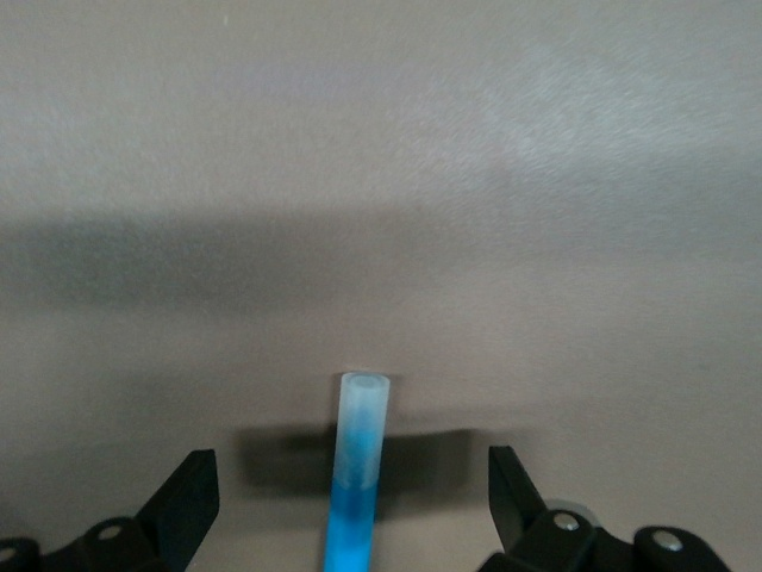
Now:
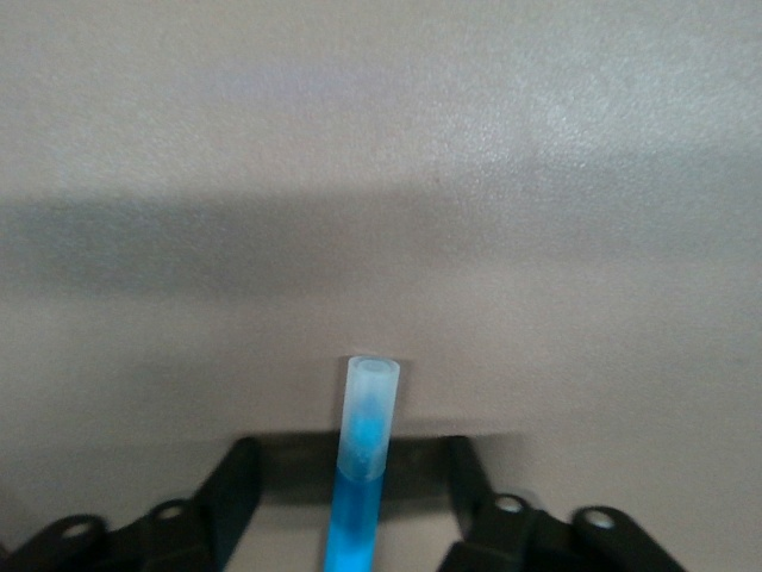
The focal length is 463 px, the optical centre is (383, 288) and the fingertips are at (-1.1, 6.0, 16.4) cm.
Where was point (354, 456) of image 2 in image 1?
[349, 466]
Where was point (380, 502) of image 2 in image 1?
[376, 504]
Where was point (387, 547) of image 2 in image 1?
[384, 547]
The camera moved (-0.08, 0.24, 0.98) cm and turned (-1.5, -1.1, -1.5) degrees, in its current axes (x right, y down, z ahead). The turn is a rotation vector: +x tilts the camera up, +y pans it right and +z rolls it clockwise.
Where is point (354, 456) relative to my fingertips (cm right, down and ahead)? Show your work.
In image 1: (349, 466)
Lens distortion: small
Without the rotation = (349, 466) rotated by (1.5, 1.1, 1.5) degrees = (354, 451)
Disparity in y = 451 - 456 = -5 px, too small to triangulate
Depth by eye ≈ 13.5 cm
Right of the camera = (x - centre x) * depth / focal length = (354 - 383) * 13.5 / 463 = -0.8 cm
Down from the camera = (y - centre y) * depth / focal length = (456 - 288) * 13.5 / 463 = 4.9 cm
From the fingertips = (right, down, depth) - fingertips = (-0.8, 4.9, 13.5) - (-1.1, 6.0, 16.4) = (0.3, -1.1, -2.9) cm
Would the fingertips close on that exact spot? maybe
